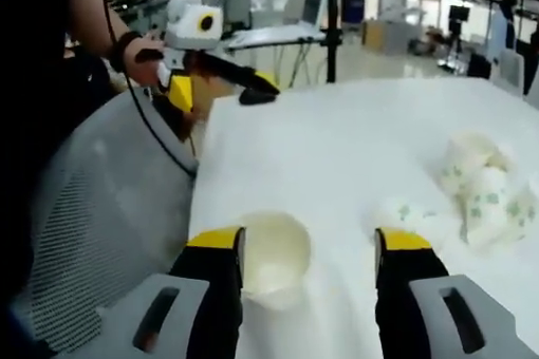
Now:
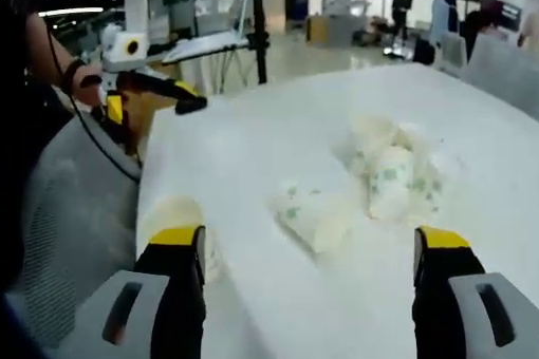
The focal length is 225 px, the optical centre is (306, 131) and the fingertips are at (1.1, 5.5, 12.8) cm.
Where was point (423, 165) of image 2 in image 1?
[516, 190]
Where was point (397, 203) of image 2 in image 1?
[496, 229]
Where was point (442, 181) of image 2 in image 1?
[536, 208]
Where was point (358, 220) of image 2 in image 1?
[455, 244]
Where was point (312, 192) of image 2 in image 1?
[426, 214]
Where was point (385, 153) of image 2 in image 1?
[485, 174]
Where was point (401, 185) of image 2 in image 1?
[501, 210]
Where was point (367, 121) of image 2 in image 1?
[468, 139]
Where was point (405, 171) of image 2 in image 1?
[504, 195]
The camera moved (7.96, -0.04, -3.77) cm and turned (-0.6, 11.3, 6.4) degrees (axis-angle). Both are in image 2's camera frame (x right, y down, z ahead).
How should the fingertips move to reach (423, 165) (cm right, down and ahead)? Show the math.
Match in image 1: (516, 190)
Lens distortion: too large to triangulate
Estimated depth ≈ 26.1 cm
Right of the camera ≈ 15.0 cm
Down from the camera ≈ 4.4 cm
From the fingertips = (right, down, depth) − fingertips = (15.0, 4.4, 26.1) − (1.1, 5.5, 12.8) = (13.9, -1.1, 13.3) cm
Between the fingers? no
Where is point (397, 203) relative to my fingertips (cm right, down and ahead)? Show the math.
Match in image 1: (496, 229)
Lens distortion: too large to triangulate
Estimated depth ≈ 25.0 cm
Right of the camera ≈ 11.1 cm
Down from the camera ≈ 8.8 cm
From the fingertips = (right, down, depth) − fingertips = (11.1, 8.8, 25.0) − (1.1, 5.5, 12.8) = (10.0, 3.3, 12.2) cm
Between the fingers? no
